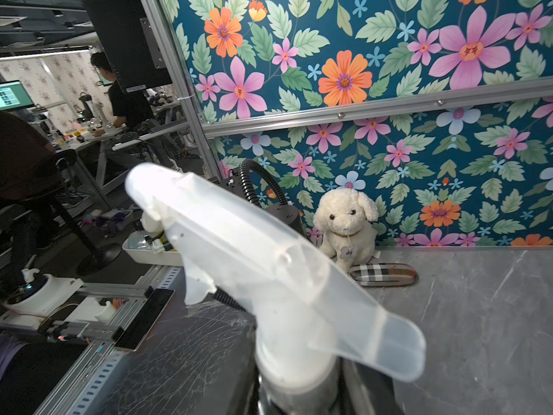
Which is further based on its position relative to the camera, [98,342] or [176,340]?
[98,342]

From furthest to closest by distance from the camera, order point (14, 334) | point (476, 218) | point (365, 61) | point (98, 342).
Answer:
point (14, 334) > point (98, 342) > point (476, 218) > point (365, 61)

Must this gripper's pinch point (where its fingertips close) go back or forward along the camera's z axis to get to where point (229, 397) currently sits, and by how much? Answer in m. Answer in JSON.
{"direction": "back", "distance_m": 0.029}

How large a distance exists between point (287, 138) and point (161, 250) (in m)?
0.529

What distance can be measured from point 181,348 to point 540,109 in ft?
3.124

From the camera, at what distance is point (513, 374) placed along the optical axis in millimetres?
398

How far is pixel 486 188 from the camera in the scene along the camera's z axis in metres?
0.563

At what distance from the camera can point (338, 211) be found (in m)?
0.562

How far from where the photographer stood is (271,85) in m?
0.549

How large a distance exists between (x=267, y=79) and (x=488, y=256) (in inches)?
28.00

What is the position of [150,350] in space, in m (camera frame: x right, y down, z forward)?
(-0.311, 0.331, 0.607)

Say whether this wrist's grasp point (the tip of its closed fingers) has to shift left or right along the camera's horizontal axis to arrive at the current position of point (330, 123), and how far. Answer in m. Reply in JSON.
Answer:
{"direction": "right", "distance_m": 0.130}

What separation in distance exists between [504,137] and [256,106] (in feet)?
1.907

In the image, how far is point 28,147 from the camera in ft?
5.773

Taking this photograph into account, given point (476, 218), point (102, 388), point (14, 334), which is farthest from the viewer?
point (14, 334)

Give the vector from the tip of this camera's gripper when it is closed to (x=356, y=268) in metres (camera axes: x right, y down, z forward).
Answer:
(0.210, 0.105, 0.522)

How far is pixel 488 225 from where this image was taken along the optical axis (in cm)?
61.3

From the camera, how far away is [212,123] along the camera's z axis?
2.050 ft

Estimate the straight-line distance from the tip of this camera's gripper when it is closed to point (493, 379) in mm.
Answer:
545

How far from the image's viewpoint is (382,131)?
0.549 metres

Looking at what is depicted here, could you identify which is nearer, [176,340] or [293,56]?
[293,56]

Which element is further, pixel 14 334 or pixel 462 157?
pixel 14 334

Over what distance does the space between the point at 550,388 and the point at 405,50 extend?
62.7cm

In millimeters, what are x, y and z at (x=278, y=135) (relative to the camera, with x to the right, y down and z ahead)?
(8, -181, 617)

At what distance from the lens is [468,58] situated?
43.1 cm

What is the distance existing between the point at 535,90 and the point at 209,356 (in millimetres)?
864

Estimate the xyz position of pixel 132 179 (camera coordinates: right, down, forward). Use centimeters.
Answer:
(-4.7, -0.9, 8.0)
